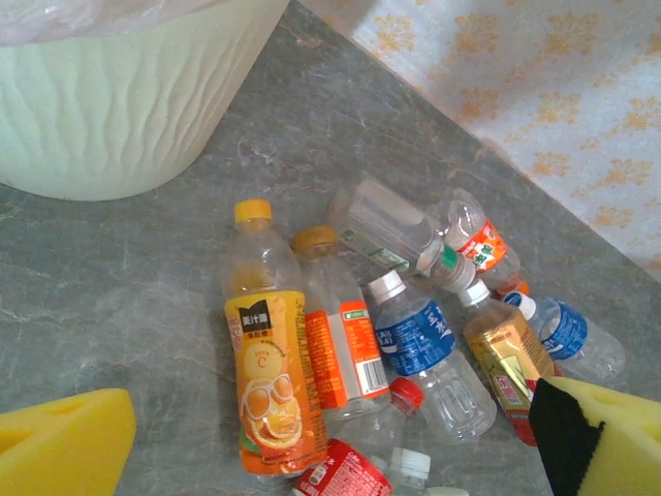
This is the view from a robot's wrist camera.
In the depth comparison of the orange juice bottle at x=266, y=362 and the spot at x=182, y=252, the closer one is the orange juice bottle at x=266, y=362.
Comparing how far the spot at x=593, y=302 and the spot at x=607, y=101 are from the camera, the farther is the spot at x=593, y=302.
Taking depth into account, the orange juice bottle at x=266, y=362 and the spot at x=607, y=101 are forty-nine centimetres apart.
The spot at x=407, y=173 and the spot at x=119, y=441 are forty-four centimetres apart.
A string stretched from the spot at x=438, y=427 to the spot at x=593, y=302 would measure thirty-eight centimetres.
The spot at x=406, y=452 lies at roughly thirty-four centimetres from the camera.
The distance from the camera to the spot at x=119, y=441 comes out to nine centimetres.
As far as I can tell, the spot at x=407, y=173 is forty-eight centimetres from the camera.
